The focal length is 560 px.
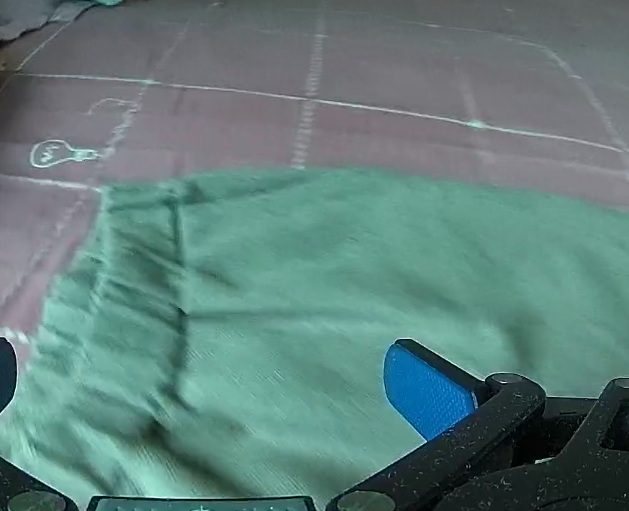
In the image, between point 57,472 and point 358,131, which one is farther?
point 358,131

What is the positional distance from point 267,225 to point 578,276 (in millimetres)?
208

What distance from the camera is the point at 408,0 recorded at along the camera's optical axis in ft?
2.487

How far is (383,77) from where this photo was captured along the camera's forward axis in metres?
0.542

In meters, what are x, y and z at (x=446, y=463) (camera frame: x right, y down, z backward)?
(0.021, 0.031, -0.080)

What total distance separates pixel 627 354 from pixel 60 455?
0.989 feet

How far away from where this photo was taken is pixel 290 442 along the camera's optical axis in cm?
23.9

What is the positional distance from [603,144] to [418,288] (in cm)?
30.9

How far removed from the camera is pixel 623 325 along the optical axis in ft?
1.036

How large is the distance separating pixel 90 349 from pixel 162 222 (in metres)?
0.105

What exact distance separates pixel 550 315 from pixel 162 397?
0.223 meters

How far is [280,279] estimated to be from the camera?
1.012 feet

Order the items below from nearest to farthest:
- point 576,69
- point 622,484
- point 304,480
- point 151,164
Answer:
1. point 622,484
2. point 304,480
3. point 151,164
4. point 576,69

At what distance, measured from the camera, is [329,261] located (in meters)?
0.326

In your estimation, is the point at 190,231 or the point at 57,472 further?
the point at 190,231

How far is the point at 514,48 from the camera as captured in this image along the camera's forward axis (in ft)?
2.136

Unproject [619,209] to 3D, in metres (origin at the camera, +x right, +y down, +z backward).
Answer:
(0.257, -0.032, -0.420)

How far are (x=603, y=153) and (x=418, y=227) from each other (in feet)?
0.820

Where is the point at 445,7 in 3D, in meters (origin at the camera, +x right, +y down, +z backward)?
(0.201, -0.347, -0.746)

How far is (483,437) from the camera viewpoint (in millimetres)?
86

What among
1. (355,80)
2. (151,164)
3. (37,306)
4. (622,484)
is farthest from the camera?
(355,80)

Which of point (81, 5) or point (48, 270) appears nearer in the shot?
point (48, 270)

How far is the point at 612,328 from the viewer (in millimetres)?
313
